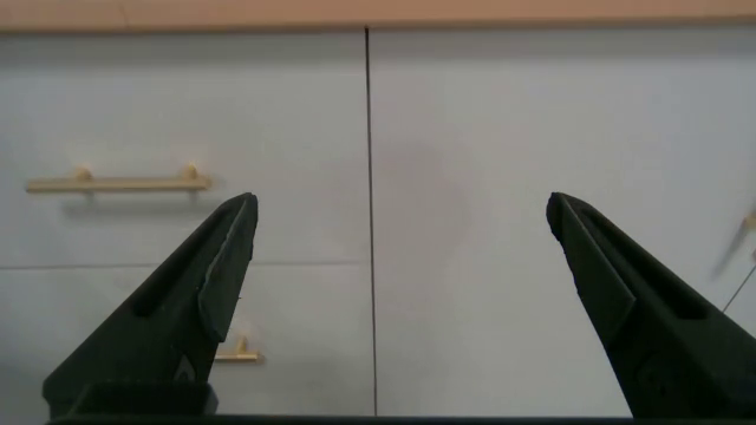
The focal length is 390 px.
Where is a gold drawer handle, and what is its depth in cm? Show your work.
Position in the image: (190, 182)
Edges: (31, 180), (208, 177)
Size in pixels = √((208 - 31)² + (180 - 177)²) = 177 px
True size ≈ 14.2 cm
Distance = focal length × true size / size in pixels = 390 × 14.2 / 177 = 31.3 cm
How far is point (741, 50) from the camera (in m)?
0.287
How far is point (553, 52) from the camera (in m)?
0.277
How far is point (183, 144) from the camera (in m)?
0.308
